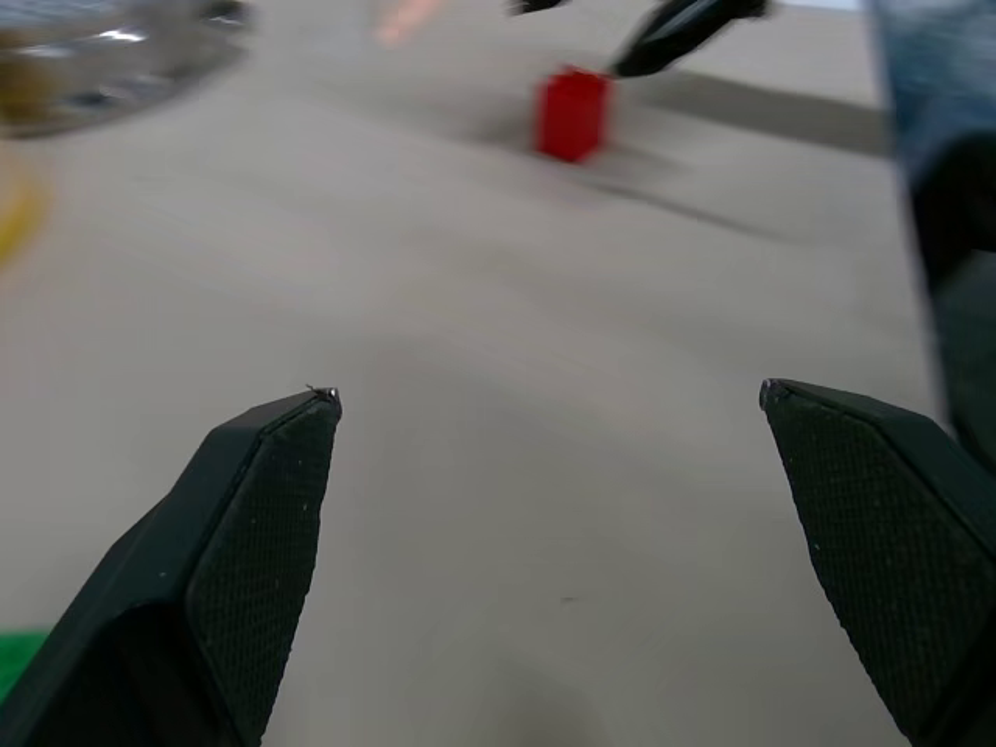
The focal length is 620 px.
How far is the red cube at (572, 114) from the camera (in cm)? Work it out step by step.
Actual span: about 3.6 cm
Endpoints: (536, 109), (605, 119)
Apparent span = sqrt((605 - 536)^2 + (119 - 109)^2) = 70 px
Distance from the camera = focal length * actual span / apparent span = 620 * 3.6 / 70 = 31.9 cm
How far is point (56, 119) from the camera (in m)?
0.347
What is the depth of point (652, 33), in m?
0.287
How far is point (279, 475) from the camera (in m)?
0.076
